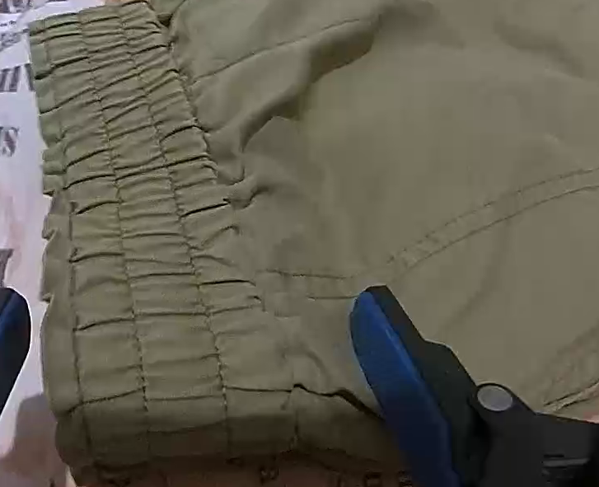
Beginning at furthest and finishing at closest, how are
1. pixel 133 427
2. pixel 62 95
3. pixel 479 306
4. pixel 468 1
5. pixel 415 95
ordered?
pixel 468 1
pixel 415 95
pixel 62 95
pixel 479 306
pixel 133 427

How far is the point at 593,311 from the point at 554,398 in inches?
1.10

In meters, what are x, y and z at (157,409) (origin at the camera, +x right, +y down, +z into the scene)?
(-0.029, 0.036, 0.102)

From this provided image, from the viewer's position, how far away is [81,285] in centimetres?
11.3

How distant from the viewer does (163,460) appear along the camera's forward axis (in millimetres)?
108

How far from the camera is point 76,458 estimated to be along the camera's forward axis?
3.99 inches

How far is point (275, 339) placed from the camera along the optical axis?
11.5cm

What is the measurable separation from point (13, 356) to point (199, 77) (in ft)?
0.348

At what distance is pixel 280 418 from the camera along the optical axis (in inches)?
4.22

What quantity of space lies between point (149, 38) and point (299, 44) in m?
0.054

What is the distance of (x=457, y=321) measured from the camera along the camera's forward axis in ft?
0.405

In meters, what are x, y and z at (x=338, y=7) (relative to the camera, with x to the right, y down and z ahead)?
(0.017, -0.088, 0.177)

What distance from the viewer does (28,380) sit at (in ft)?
0.434

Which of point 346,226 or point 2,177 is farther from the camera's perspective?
point 2,177

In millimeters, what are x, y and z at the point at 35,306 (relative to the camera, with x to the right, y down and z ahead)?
(-83, 22, 146)

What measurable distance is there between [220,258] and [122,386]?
0.131ft

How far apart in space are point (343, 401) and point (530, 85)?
0.154 m

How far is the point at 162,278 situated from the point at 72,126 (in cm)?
6.2

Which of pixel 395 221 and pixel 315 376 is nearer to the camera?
pixel 315 376

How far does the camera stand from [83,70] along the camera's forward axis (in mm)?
154

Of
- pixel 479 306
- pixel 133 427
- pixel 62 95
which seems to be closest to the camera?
pixel 133 427

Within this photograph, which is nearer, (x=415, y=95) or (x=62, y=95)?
(x=62, y=95)

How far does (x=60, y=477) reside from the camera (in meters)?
0.117
